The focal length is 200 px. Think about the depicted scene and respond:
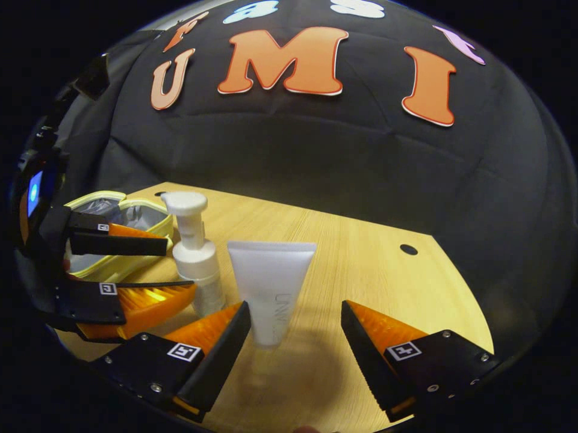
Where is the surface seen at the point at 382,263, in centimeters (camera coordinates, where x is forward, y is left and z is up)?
(36.2, -19.5, -11.2)

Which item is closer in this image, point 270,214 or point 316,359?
point 316,359

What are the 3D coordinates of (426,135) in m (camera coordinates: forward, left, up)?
(0.358, -0.345, 0.237)

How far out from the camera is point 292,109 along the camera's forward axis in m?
0.43

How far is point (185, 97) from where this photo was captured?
0.47m

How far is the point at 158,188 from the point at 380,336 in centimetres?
82.2

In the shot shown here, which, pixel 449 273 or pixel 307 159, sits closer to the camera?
pixel 449 273

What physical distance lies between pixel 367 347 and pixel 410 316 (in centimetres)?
22.7

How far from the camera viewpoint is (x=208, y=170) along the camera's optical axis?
0.61m

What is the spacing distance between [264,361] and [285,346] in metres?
0.04

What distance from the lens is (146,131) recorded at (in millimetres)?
571

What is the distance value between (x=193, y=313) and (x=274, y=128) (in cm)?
50.1

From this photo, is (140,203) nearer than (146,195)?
Yes

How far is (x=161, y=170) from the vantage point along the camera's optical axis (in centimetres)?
66.4

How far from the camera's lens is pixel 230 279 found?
0.29 meters

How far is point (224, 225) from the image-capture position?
1.469ft

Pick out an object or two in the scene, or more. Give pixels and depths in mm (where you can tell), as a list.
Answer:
- case (139, 215): 382 mm
- white tube (271, 288)
- pump bottle (198, 258): 160 mm
- desk (376, 270): 339 mm

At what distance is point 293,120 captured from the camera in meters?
0.45
